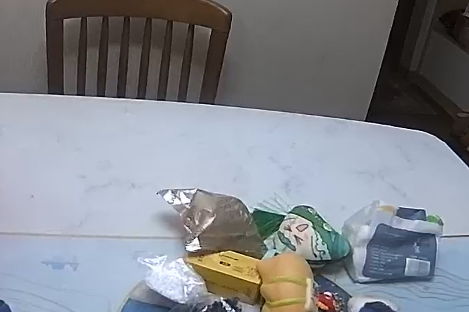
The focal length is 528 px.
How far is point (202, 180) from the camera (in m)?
0.627
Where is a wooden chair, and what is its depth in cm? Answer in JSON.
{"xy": [137, 40], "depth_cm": 131.7}
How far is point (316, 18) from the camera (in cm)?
142.1
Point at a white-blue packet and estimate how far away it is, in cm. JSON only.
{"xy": [393, 244], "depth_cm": 51.2}
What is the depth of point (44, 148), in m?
0.642
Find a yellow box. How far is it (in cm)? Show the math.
Position in the image: (226, 272)
Endpoints: (187, 264), (262, 282)
Span in pixels = sqrt((262 - 187)**2 + (282 - 264)**2) = 77 px
Real span ~ 6.8 cm
Distance from the camera = focal length * real span / span in pixels = 528 * 6.8 / 77 = 46.6 cm
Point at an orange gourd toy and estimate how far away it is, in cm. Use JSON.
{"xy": [288, 295], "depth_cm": 42.3}
